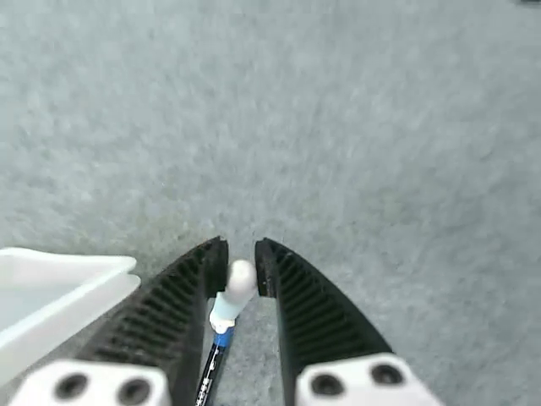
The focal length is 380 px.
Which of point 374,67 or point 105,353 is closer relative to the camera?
point 105,353

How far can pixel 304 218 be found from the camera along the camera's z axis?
0.292 m

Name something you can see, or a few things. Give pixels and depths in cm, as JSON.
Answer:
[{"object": "pen", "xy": [233, 288], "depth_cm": 14.0}, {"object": "pouch", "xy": [50, 288], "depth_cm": 27.2}]

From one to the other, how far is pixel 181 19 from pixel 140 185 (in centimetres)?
13.6

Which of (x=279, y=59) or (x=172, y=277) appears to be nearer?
(x=172, y=277)

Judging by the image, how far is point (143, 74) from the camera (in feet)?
0.984

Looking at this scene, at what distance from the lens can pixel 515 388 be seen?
284 millimetres

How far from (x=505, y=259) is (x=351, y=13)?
0.742ft

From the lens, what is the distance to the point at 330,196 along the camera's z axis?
0.294m

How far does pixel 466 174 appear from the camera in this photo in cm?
29.9

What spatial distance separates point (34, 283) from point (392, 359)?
0.903 ft

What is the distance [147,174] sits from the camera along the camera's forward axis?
292mm

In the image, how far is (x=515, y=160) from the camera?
30.1 centimetres

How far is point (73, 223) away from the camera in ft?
0.937

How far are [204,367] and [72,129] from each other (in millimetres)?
202

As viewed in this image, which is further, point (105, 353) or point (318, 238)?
point (318, 238)

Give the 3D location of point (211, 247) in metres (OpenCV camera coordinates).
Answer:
(-0.018, 0.016, 0.131)

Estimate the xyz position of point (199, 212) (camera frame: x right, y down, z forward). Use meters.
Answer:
(-0.050, 0.010, 0.290)
